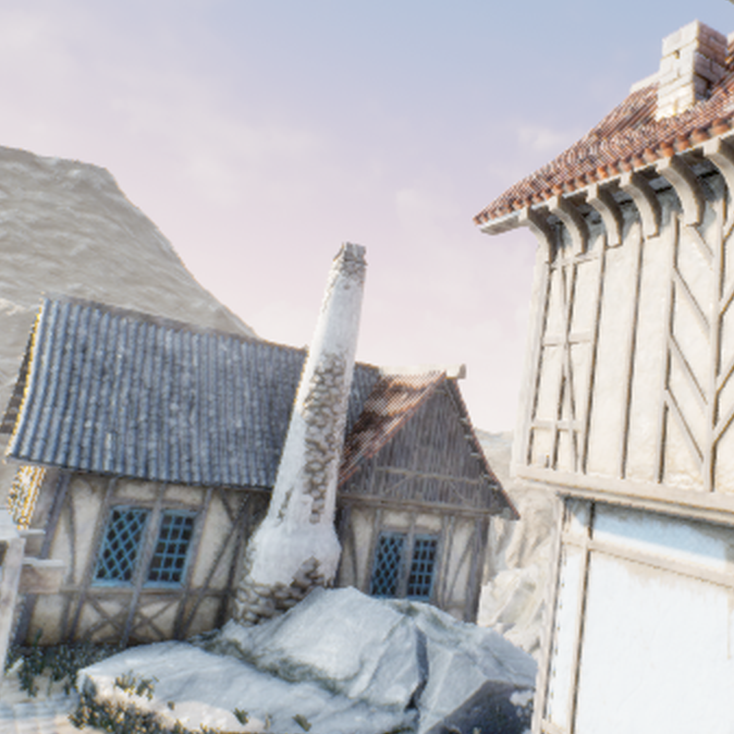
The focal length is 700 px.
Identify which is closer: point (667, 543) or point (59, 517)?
point (667, 543)

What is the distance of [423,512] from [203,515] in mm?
4593

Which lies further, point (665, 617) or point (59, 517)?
point (59, 517)

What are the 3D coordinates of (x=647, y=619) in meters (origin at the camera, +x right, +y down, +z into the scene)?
(2.61, 2.26, 6.45)

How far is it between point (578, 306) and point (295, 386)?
397 inches

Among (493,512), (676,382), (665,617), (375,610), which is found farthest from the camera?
(493,512)

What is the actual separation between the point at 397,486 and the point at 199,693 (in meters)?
5.46

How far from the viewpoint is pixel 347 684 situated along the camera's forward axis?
11.4 meters

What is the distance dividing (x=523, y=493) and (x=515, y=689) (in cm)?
4900

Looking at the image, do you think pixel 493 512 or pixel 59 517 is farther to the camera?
pixel 493 512

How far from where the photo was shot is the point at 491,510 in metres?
16.4

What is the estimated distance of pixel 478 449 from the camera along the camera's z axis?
15988mm

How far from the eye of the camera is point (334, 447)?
14117mm

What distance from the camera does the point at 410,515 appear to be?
15.6 m

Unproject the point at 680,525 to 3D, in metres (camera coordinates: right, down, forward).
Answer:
(2.88, 1.41, 6.25)

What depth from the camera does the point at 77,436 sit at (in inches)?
515

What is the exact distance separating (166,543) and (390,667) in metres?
4.90

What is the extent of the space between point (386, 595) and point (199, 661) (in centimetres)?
427

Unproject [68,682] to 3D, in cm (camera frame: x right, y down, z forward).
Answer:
(-437, 464, 1212)

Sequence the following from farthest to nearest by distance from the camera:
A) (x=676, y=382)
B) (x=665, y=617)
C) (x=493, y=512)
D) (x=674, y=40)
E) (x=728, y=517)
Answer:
(x=493, y=512) > (x=674, y=40) > (x=665, y=617) > (x=676, y=382) > (x=728, y=517)

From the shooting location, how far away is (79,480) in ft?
43.4

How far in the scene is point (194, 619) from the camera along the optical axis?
1417cm

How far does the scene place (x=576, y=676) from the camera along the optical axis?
23.4ft
